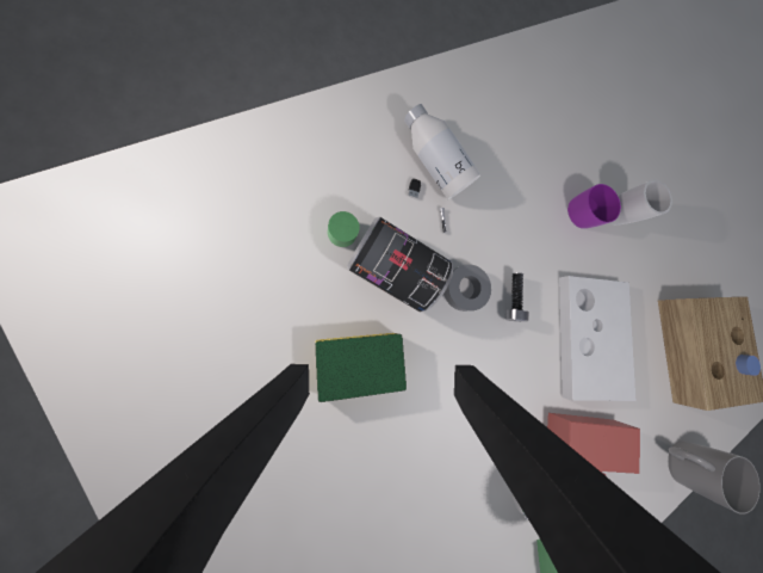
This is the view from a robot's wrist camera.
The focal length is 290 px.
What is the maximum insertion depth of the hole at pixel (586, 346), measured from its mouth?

~0.6 cm

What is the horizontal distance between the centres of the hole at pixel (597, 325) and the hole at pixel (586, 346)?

~3.8 cm

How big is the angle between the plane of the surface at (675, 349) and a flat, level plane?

~90°

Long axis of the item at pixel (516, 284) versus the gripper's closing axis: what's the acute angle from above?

~85°

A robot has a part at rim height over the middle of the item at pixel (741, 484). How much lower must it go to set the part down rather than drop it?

~5.8 cm

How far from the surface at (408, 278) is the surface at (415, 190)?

~15.1 cm

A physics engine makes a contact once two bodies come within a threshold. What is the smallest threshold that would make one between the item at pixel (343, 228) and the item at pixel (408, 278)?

~0.8 cm

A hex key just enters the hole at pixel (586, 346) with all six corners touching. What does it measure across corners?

~2.8 cm

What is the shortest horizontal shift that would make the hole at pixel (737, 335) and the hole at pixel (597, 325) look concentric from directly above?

~24.1 cm

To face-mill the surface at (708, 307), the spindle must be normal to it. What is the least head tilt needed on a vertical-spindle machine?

~0°

